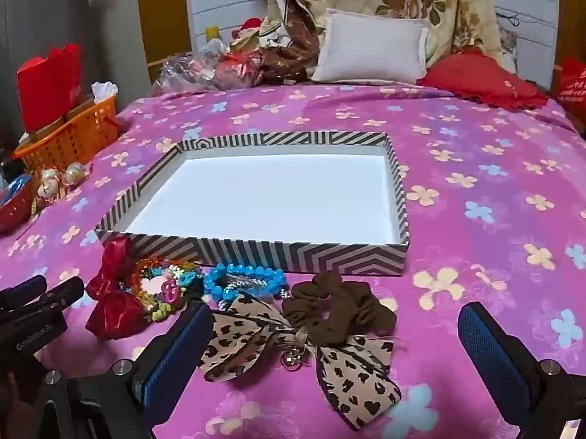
<question>If the red satin bow at pixel [117, 315] were in the middle of the frame, which direction, left or right, would the camera turn to put the leopard-print bow at pixel [356, 383] there instead?</question>
<answer>right</answer>
<question>To centre the striped box at pixel [384, 260] by trimming the frame, which side should I trim, left or right?</question>
<answer>left</answer>
<question>Suppose the brown scrunchie at pixel [356, 311] is dragged straight away from the red satin bow at pixel [117, 315]. Which way does it move in the camera's view, left or right?</question>
<answer>right</answer>
